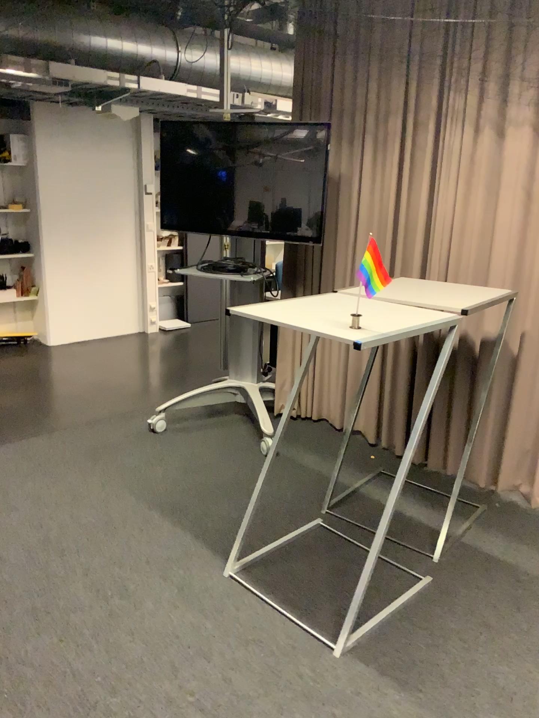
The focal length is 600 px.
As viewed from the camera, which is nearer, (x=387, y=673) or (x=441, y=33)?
(x=387, y=673)

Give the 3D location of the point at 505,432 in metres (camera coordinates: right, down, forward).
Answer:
(1.22, 0.42, 3.06)

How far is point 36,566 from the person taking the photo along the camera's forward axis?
241cm

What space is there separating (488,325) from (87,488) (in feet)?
7.09

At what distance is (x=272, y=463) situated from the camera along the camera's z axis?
11.2 feet

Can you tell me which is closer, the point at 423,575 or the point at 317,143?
the point at 423,575

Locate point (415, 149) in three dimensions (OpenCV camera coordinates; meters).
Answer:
(0.77, -1.07, 3.14)

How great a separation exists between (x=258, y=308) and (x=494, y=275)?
1.44 metres

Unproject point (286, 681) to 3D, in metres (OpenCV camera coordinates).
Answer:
(0.06, 1.06, 1.91)

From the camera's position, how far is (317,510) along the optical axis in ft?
9.45

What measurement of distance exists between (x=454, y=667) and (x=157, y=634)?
1.01 m

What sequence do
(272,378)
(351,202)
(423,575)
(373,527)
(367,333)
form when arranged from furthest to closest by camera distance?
(272,378)
(351,202)
(373,527)
(423,575)
(367,333)

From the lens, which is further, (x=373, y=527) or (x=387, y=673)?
(x=373, y=527)

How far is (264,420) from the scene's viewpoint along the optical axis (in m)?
3.41

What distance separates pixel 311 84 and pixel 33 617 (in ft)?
10.2

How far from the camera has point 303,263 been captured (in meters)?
3.77

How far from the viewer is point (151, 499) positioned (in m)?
2.96

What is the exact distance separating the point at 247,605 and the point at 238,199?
7.49 ft

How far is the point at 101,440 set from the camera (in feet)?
11.8

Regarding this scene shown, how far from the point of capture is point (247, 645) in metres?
2.04

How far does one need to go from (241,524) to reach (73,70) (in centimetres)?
308

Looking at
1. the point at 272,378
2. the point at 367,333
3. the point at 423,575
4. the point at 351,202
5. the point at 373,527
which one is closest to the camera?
the point at 367,333

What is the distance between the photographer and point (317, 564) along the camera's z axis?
8.20 feet
